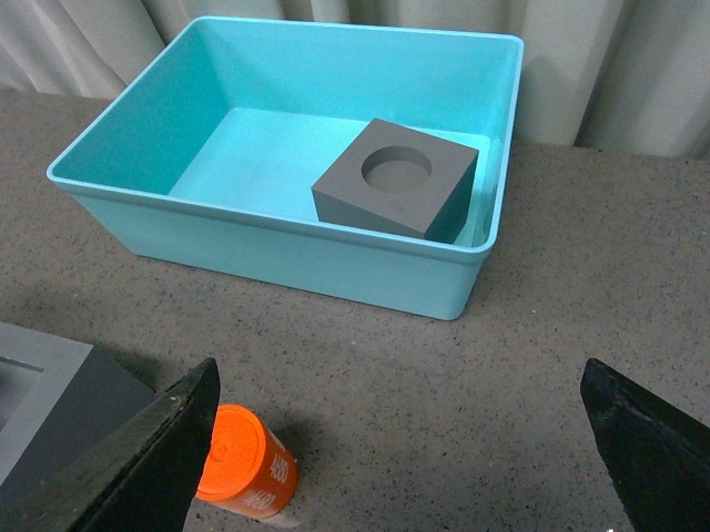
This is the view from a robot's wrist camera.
<question>If the orange cylinder near [246, 463] were pushed to the right in the image, would it end up nearer the photo's centre?</question>
<answer>Yes.</answer>
<question>On which side of the orange cylinder near [246, 463], left or right as the camera sees it, should a brace go so it doesn't tip when the gripper pulls it sideways?</question>
<answer>Right.</answer>
